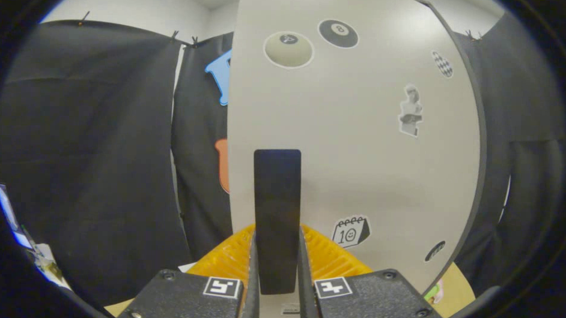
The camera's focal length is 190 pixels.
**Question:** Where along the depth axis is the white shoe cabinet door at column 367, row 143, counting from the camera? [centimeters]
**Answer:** about 15.8 cm

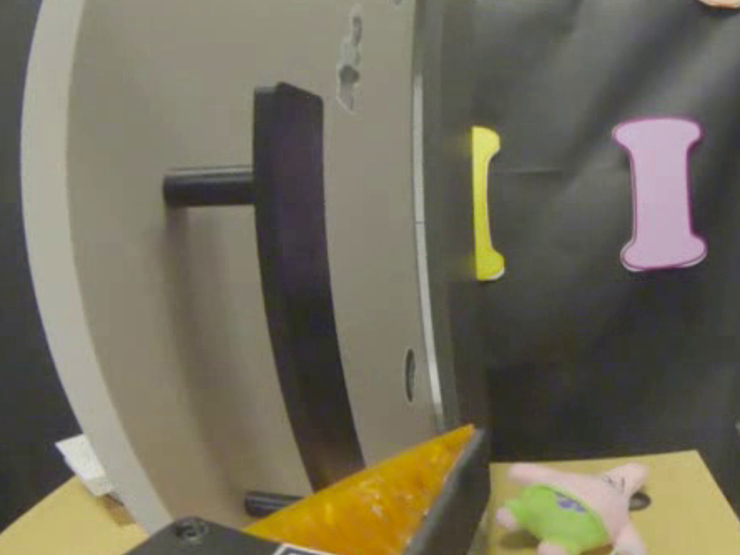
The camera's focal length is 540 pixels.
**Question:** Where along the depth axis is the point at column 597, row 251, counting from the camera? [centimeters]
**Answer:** about 92.3 cm

